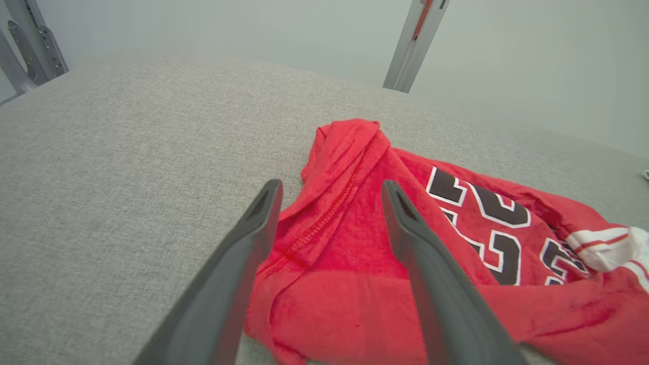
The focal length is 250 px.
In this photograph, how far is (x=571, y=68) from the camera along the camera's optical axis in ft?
2.09

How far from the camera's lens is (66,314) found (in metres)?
0.12

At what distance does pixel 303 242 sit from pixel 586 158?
462 mm

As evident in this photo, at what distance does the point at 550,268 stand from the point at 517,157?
0.562ft

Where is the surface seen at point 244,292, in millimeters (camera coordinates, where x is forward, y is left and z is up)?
(69, 23, -34)

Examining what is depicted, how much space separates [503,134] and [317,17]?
20.21 inches

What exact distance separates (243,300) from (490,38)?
0.80 metres

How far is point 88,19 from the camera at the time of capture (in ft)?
2.12

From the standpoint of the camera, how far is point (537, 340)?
136 mm

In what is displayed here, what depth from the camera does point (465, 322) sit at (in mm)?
54

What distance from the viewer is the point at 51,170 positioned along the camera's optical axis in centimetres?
17.5

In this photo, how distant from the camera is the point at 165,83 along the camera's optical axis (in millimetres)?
283

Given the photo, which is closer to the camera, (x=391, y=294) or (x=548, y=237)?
(x=391, y=294)

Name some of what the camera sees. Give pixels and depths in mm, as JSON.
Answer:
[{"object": "jersey", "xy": [345, 238], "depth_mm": 172}]

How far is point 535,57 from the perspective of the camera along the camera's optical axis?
2.068ft

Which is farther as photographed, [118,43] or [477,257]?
[118,43]

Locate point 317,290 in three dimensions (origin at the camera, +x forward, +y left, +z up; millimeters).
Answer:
(128, 3, -61)

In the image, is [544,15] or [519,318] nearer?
[519,318]
